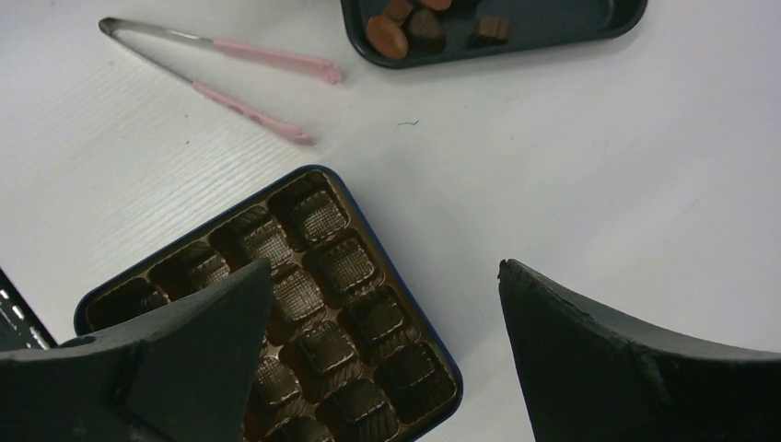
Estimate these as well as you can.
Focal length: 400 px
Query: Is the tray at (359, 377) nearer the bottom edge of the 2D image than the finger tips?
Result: yes
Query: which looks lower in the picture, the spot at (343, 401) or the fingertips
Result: the spot at (343, 401)
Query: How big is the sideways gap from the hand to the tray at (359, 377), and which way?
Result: 0.017 m to the left
